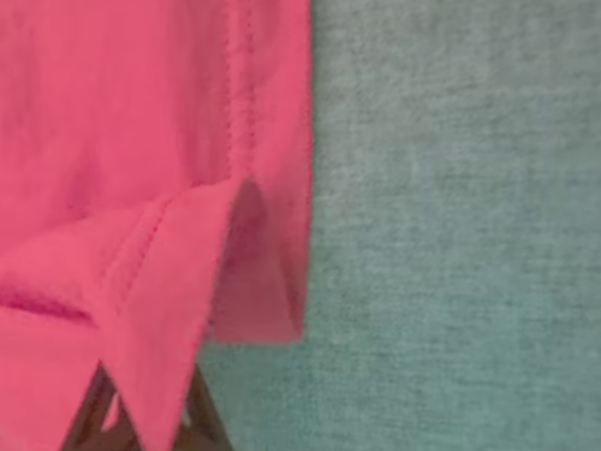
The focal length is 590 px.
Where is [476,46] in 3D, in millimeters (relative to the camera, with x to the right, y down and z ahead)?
(31, -33, 127)

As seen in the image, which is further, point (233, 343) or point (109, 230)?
point (233, 343)

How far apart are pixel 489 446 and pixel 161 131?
0.099 meters

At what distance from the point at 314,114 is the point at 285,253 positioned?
0.098 feet

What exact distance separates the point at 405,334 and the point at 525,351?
0.074 feet

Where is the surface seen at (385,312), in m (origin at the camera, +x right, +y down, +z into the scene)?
(0.018, 0.019, 0.136)

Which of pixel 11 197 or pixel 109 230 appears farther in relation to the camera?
pixel 11 197

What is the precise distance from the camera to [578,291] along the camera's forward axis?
0.129 metres

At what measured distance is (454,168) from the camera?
0.130m

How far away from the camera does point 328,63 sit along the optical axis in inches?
5.18

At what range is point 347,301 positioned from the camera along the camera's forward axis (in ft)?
0.451

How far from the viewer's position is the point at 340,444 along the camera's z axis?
14.2 cm

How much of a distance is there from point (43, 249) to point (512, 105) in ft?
0.334

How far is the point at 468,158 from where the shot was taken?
129 millimetres

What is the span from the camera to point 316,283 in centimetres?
13.8

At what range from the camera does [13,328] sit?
13.3 centimetres

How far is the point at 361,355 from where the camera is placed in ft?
0.454

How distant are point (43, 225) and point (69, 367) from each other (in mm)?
38

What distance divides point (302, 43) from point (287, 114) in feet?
0.046

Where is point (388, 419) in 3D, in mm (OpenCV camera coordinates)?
(20, 44, 139)
